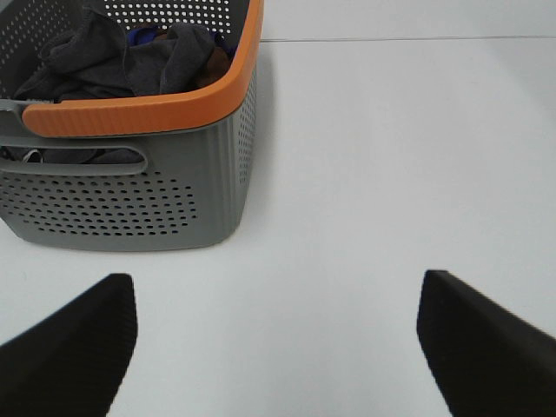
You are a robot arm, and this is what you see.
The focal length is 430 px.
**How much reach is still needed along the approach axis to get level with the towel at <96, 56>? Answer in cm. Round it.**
38

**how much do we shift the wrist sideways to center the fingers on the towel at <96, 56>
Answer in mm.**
left 185

